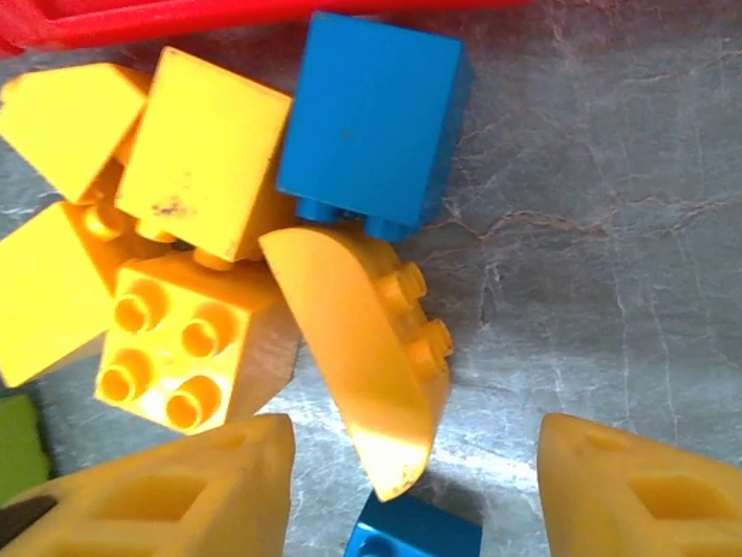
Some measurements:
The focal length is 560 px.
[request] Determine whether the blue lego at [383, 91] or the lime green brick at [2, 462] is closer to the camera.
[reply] The blue lego is the nearer one.
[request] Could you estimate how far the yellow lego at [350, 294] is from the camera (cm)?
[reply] The yellow lego at [350, 294] sits about 11.6 centimetres away.
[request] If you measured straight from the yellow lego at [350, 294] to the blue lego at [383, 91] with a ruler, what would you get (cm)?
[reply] Close to 4.2 centimetres.
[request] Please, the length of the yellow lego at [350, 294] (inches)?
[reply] That's around 2.0 inches.
